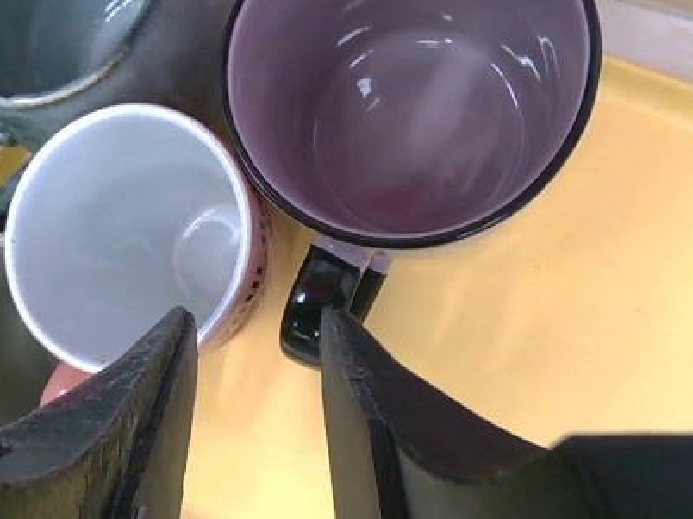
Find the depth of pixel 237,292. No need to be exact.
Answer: 16 centimetres.
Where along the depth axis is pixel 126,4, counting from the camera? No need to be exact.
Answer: 25 centimetres.
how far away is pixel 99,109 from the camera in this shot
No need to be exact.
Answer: 18 centimetres.
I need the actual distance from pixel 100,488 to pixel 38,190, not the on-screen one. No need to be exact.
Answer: 13 centimetres.
